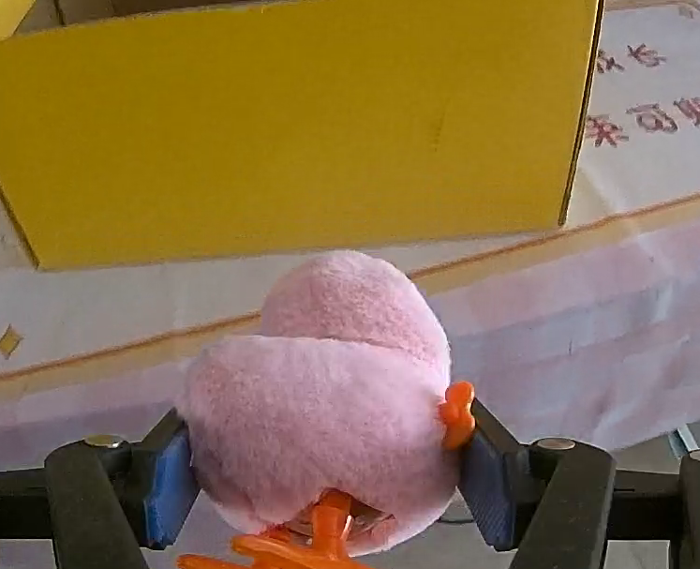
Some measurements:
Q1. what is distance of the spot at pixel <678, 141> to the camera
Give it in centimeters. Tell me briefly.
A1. I'd estimate 34.5 cm.

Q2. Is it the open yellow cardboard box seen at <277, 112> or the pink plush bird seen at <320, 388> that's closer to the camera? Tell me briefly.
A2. That's the pink plush bird.

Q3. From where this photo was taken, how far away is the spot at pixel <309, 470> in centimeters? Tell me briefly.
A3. It's roughly 11.3 cm from the lens.

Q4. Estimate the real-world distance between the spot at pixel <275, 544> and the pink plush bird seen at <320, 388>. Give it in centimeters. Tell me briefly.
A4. Roughly 2.8 cm.

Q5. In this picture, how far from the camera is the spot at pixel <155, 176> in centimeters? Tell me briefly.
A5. Roughly 26.5 cm from the viewpoint.

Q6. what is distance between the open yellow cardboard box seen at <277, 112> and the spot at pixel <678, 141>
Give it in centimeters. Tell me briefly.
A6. Around 22.8 cm.

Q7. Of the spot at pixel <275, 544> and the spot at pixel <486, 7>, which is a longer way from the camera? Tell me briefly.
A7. The spot at pixel <486, 7> is the more distant one.

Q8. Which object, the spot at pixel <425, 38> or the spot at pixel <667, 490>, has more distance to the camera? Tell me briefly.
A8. The spot at pixel <425, 38> is further away.

